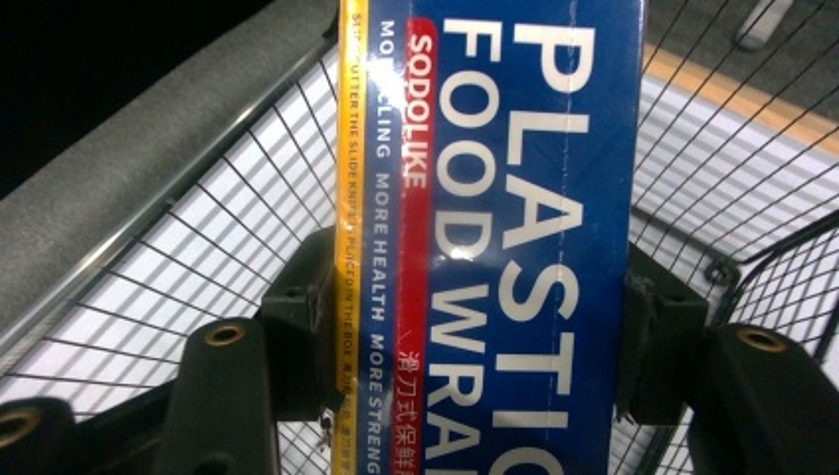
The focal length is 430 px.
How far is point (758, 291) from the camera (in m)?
0.260
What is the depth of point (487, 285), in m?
0.066
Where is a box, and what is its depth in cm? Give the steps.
Location: (487, 103)
Edge pixels: (337, 234), (625, 239)
Size in the image = √((625 − 337)² + (239 − 234)²) = 288 px
Actual size ≈ 4.5 cm
Distance = focal length × actual size ÷ size in the image = 430 × 4.5 ÷ 288 = 6.7 cm
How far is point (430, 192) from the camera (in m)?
0.066
